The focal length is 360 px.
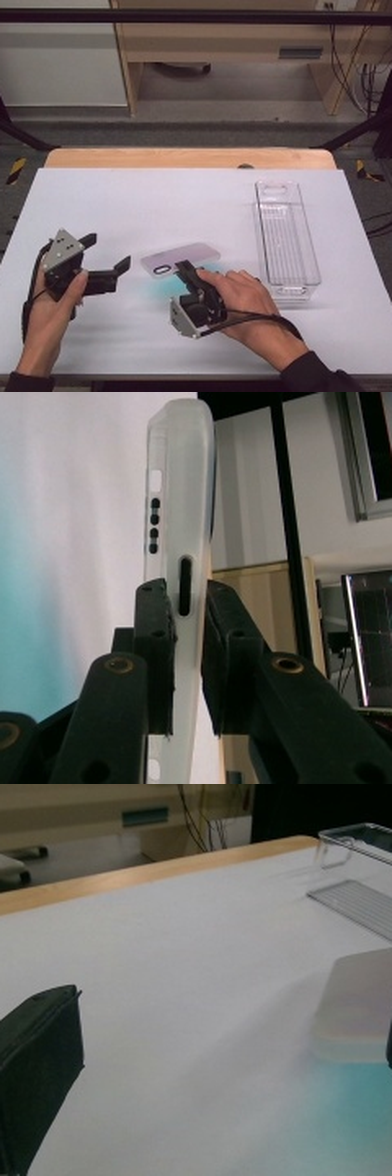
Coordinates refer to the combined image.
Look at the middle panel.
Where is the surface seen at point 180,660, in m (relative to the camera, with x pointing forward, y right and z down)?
(0.095, -0.004, 0.019)

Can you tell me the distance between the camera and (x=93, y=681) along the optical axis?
0.064 metres

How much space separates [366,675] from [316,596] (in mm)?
501

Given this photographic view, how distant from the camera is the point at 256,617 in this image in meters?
1.455

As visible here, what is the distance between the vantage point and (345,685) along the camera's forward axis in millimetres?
1796

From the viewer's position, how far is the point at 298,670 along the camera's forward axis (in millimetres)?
72

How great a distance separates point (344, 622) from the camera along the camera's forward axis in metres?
1.994

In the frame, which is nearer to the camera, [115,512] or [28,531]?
[28,531]

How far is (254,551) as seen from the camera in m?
1.482

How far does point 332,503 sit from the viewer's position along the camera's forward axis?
4.574 feet

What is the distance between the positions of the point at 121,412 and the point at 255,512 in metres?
1.268

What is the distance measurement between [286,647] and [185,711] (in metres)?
1.360

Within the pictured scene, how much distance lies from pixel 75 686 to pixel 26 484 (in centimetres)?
10.9

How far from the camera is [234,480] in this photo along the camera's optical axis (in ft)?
5.074

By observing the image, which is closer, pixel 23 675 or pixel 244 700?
pixel 244 700

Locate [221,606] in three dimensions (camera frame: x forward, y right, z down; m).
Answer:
(0.091, 0.006, 0.005)

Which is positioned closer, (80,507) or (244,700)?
(244,700)
